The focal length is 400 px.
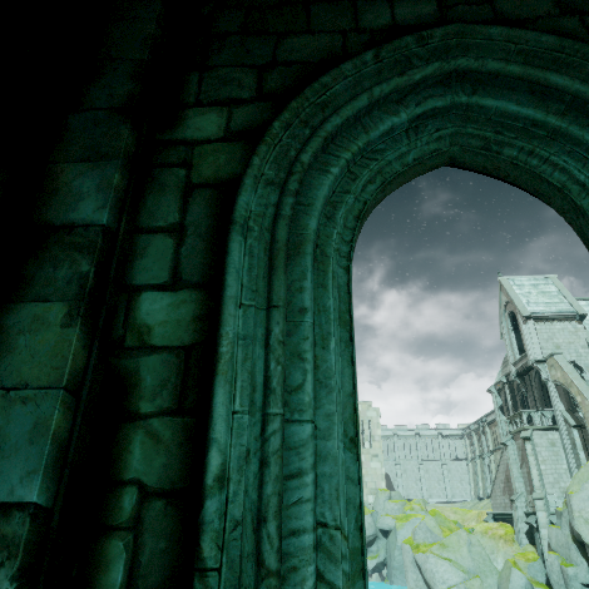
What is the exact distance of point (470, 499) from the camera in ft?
194

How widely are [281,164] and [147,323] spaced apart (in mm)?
982

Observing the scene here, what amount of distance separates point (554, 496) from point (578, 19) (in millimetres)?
35958

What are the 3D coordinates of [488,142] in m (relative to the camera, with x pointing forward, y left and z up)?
(2.33, -1.09, 0.85)

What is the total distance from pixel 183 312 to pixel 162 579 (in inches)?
35.8

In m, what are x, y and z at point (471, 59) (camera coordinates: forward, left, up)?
(2.25, -0.95, 1.25)

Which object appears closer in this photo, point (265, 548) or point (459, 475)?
point (265, 548)

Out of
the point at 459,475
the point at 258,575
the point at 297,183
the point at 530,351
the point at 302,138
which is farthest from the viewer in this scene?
the point at 459,475

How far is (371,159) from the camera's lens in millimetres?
2265

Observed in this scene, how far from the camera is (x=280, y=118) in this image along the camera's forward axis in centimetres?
204

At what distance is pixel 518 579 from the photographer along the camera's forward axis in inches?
981

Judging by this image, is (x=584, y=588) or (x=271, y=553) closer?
(x=271, y=553)

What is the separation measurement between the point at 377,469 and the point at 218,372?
183ft

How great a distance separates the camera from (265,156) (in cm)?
195

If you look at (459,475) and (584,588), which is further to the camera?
(459,475)

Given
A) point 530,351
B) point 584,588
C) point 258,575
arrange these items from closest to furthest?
point 258,575, point 584,588, point 530,351

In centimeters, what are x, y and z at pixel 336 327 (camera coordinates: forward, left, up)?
(180, -19, -16)

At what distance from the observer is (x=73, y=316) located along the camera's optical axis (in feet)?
4.82

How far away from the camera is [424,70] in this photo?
7.36 ft

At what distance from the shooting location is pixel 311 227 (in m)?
1.95

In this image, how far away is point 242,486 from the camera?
49.6 inches

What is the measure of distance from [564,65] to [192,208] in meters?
2.05

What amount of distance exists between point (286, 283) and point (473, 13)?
6.62 feet
